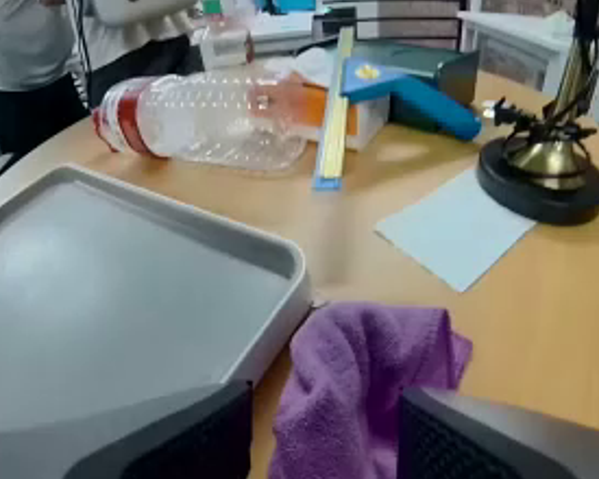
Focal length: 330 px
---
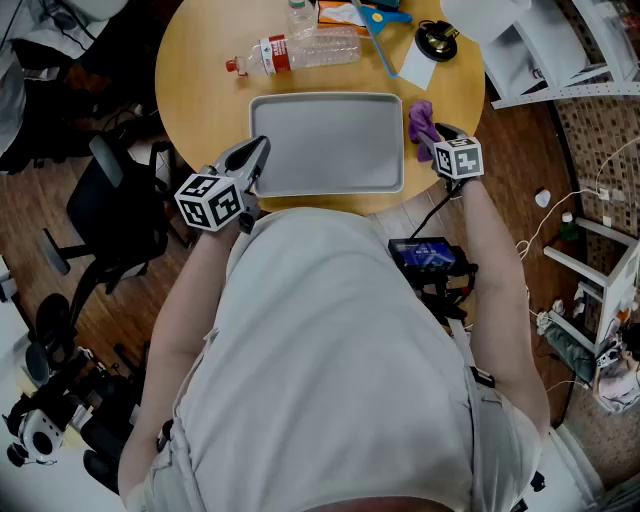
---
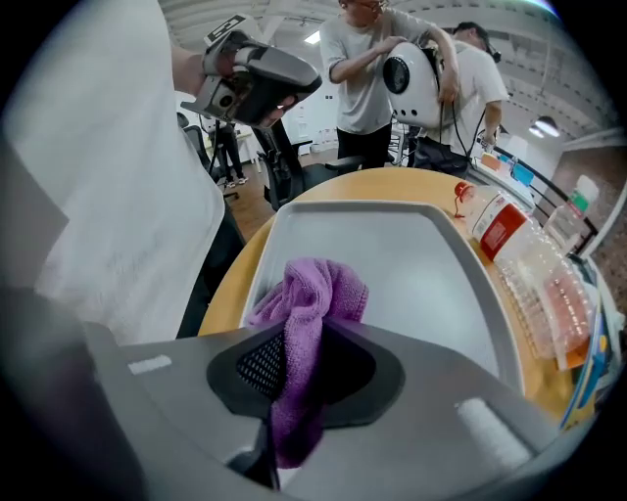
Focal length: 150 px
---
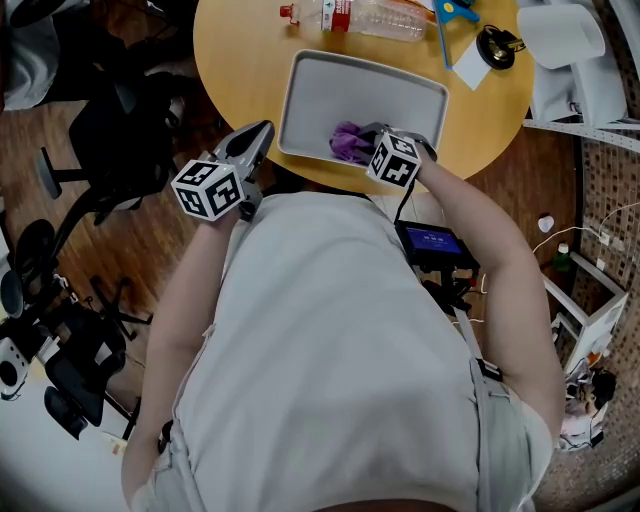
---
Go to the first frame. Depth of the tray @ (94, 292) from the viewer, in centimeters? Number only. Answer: 23.3
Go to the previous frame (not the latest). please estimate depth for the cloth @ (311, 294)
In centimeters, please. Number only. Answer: 10.1
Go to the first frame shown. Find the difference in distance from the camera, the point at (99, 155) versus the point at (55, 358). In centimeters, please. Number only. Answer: 27.2
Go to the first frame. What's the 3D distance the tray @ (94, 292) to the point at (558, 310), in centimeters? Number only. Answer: 33.1
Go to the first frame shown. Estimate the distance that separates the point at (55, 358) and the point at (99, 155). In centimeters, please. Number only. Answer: 37.2
